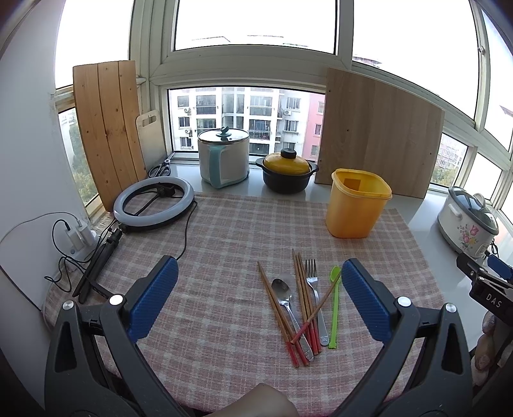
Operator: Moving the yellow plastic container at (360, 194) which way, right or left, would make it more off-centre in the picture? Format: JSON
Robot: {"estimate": "right"}
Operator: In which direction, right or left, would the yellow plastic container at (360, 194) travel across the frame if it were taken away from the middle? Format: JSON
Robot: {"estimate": "right"}
